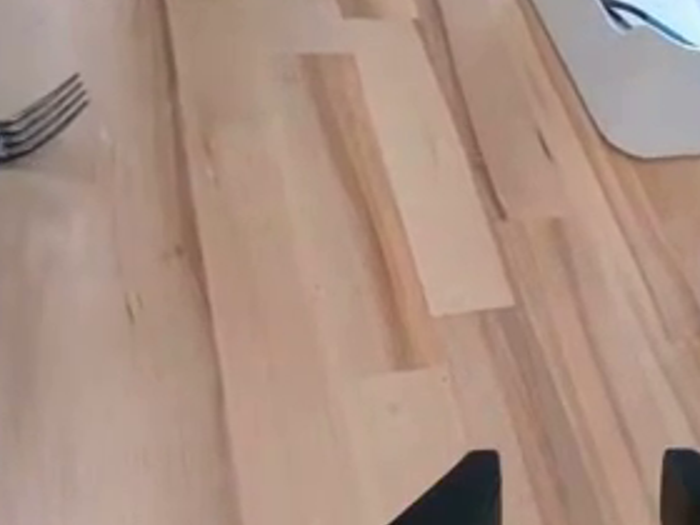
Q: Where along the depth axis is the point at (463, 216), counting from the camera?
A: The point at (463, 216) lies at roughly 40 centimetres from the camera.
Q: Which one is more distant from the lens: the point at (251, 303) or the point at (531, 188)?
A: For the point at (251, 303) versus the point at (531, 188), the deeper object is the point at (531, 188).
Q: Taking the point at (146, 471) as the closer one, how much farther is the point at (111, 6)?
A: The difference in camera distance, the point at (111, 6) minus the point at (146, 471), is 15 centimetres.
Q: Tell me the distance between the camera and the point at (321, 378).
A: The depth of the point at (321, 378) is 34 centimetres.
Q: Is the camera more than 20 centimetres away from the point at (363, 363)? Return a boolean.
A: True
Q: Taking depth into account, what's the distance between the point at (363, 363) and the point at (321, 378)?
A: The actual distance between the point at (363, 363) and the point at (321, 378) is close to 2 centimetres.
